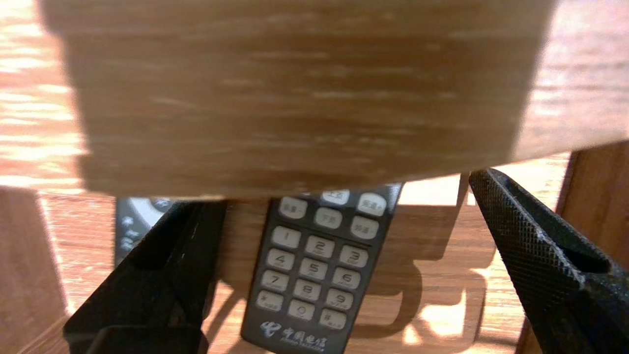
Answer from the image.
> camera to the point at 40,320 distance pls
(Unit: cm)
The point at 40,320 sits about 16.7 cm away.
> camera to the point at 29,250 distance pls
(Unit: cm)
The point at 29,250 sits about 16.0 cm away.
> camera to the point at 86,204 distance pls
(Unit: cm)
The point at 86,204 sits about 16.0 cm away.
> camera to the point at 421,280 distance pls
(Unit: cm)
The point at 421,280 sits about 15.2 cm away.
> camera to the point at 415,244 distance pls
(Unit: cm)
The point at 415,244 sits about 14.7 cm away.
